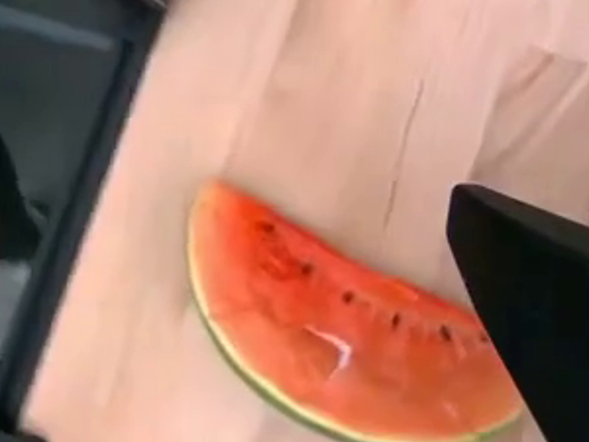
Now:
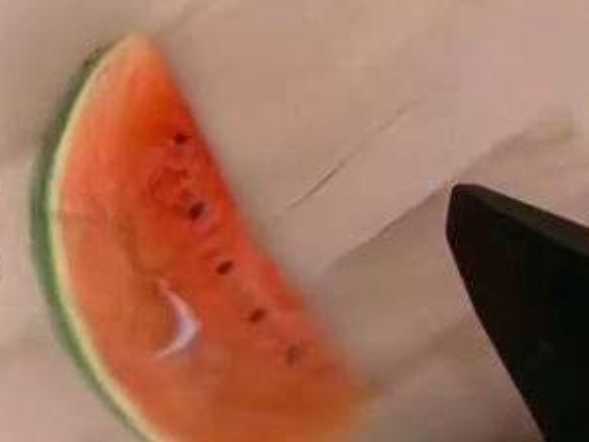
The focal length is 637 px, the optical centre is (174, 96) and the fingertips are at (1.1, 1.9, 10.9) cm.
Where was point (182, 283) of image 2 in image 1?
[322, 321]
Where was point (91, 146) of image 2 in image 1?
[209, 264]
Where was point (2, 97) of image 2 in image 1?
[156, 270]
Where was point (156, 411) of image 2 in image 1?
[351, 416]
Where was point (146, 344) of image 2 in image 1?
[317, 373]
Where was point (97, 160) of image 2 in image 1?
[217, 270]
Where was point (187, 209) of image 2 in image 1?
[298, 270]
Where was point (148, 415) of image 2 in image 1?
[347, 421]
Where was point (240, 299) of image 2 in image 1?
[375, 313]
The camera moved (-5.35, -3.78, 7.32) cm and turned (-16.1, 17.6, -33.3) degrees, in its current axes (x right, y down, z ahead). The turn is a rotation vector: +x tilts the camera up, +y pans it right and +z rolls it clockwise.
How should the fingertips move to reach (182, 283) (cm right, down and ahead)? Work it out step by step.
Same point in image 1: (322, 321)
Lens distortion: small
With the camera's turn undone = (322, 321) rotated by (16.1, -17.6, 33.3) degrees = (41, 128)
Parallax in y = 128 - 283 = -155 px
Pixels from centre = 128 - 96 = 32 px
Depth = (focal length * move down - pixels from centre * move ahead) / parallax = (637 * (-3.78) - 32 * 7.32) / (-155) = (-2407.86 - 234.24) / (-155) = -2642.1 / (-155) = 17.0 cm
Right of the camera = (x - centre x) * depth / focal length = (182 - 174) * 17.0 / 637 = 0.2 cm
Down from the camera = (y - centre y) * depth / focal length = (283 - 96) * 17.0 / 637 = 5.0 cm
From the fingertips = (right, down, depth) - fingertips = (0.2, 5.0, 17.0) - (1.1, 1.9, 10.9) = (-0.9, 3.1, 6.1) cm
Is that point where the fingertips would close? no
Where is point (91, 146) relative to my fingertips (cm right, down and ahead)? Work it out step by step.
Same point in image 1: (209, 264)
Lens distortion: small
With the camera's turn undone = (209, 264) rotated by (16.1, -17.6, 33.3) degrees = (-28, 28)
Parallax in x = -28 - 91 = -119 px
Pixels from centre = -28 - 174 = -202 px
Depth = (focal length * move right - pixels from centre * move ahead) / parallax = (637 * (-5.35) - (-202) * 7.32) / (-119) = (-3407.95 - (-1478.64)) / (-119) = -1929.31 / (-119) = 16.2 cm
Right of the camera = (x - centre x) * depth / focal length = (91 - 174) * 16.2 / 637 = -2.1 cm
Down from the camera = (y - centre y) * depth / focal length = (146 - 96) * 16.2 / 637 = 1.3 cm
From the fingertips = (right, down, depth) - fingertips = (-2.1, 1.3, 16.2) - (1.1, 1.9, 10.9) = (-3.2, -0.6, 5.3) cm
Is that point where the fingertips would close? no
